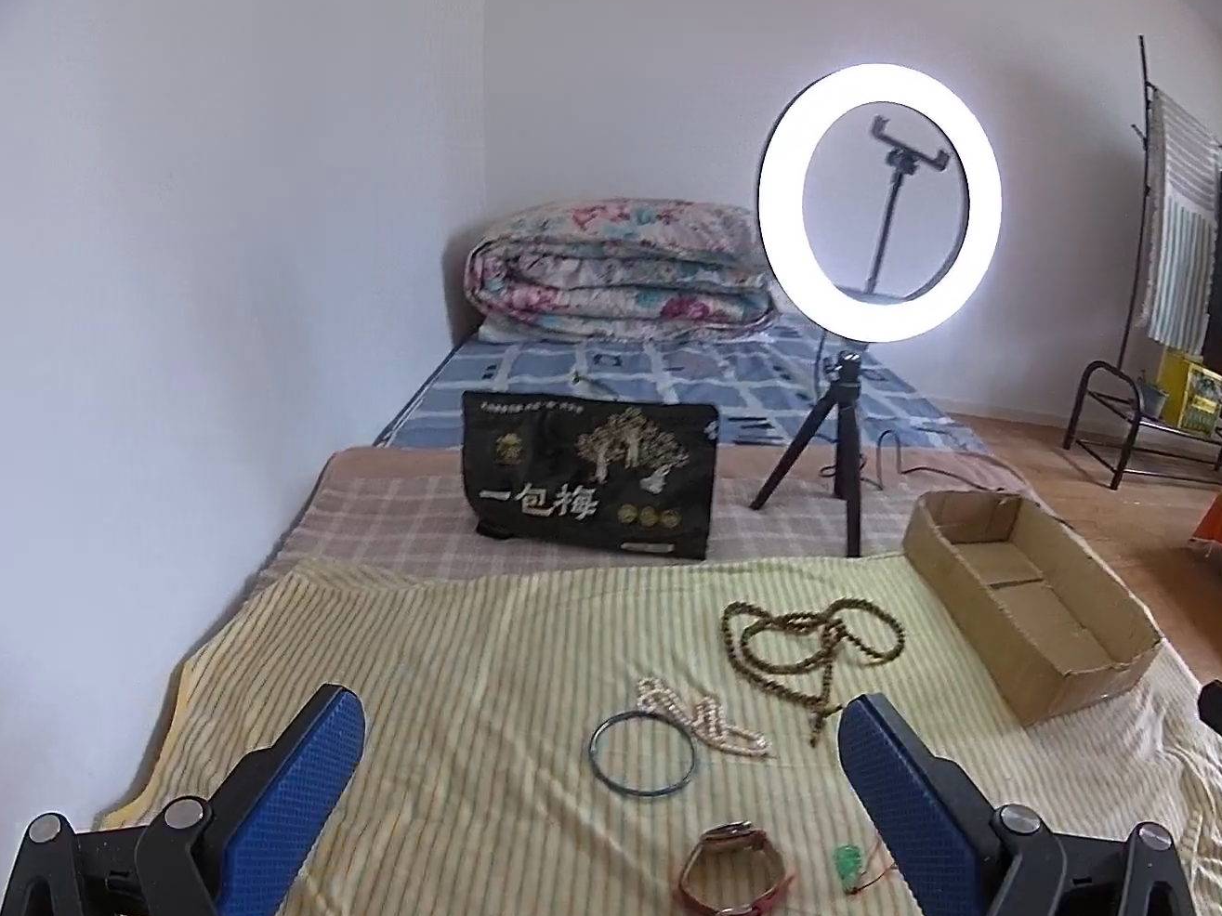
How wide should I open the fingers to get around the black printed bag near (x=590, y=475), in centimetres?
14.1 cm
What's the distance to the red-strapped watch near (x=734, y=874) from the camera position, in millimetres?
275 mm
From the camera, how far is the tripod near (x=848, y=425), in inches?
20.1 in
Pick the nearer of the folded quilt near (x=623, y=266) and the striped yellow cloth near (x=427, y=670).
the striped yellow cloth
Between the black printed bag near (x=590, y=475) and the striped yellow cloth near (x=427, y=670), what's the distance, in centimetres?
22.6 cm
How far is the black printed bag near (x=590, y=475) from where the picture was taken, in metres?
0.519 m
